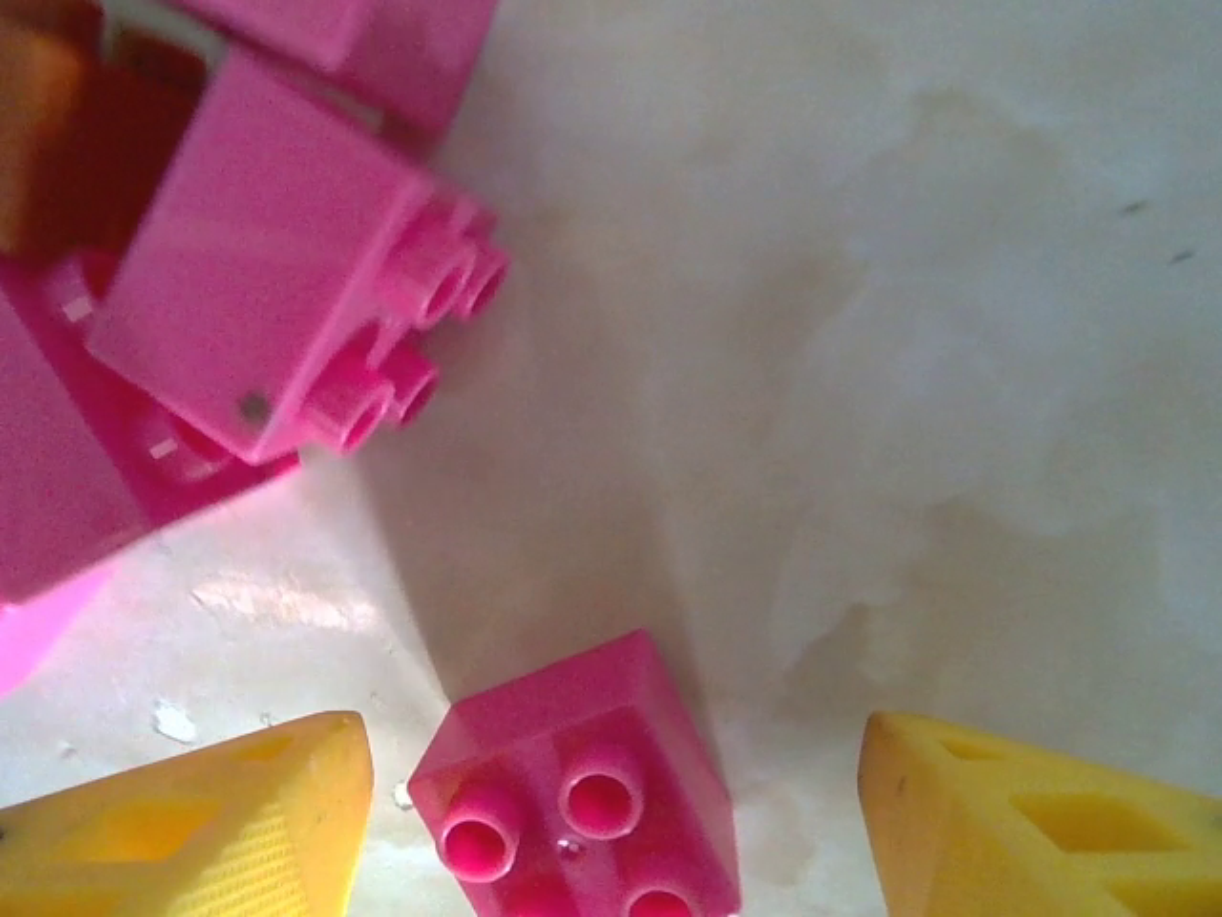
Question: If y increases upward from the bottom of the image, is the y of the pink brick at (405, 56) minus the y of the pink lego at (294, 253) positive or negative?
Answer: positive

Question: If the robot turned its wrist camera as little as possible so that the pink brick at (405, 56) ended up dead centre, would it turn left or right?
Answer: left

